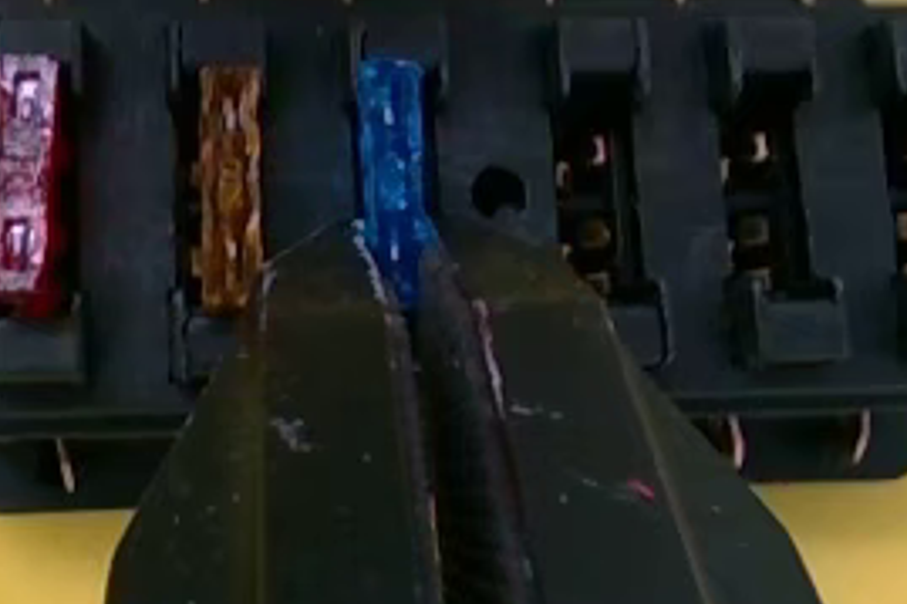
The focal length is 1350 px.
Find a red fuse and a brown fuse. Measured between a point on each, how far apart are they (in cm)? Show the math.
Red fuse: at (25, 221), depth ≈ 11.2 cm
Brown fuse: at (220, 271), depth ≈ 11.5 cm
Gap across the image ≈ 1.7 cm
Depth gap = 11.5 - 11.2 = 0.3 cm
Straight-line distance = √(gap across the image² + depth gap²) = √(1.7² + 0.3²) = 1.7 cm
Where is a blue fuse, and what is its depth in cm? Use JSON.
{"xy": [392, 86], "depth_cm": 11.5}
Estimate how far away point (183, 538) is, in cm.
6.6
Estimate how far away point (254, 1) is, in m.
0.124
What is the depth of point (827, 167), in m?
0.122
